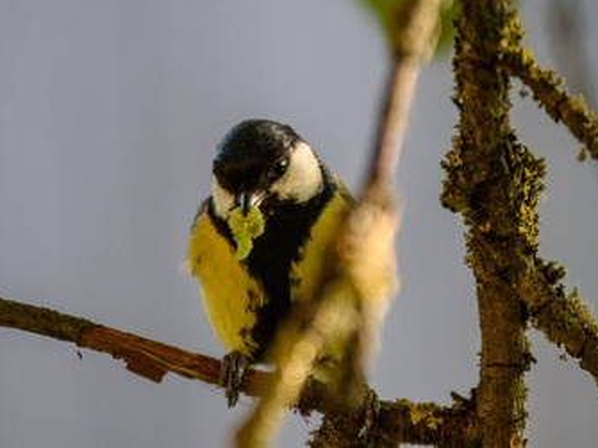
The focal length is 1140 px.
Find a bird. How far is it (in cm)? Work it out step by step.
Pixel: (263, 238)
Edge pixels: (231, 402), (281, 124)
Size in the image = √((281 − 231)² + (402 − 124)²) = 282 px
Actual size ≈ 9.0 cm
Depth = focal length × actual size ÷ size in the image = 1140 × 9.0 ÷ 282 = 36.4 cm
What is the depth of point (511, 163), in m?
0.266
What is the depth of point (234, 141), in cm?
36.3
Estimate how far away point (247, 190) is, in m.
0.360
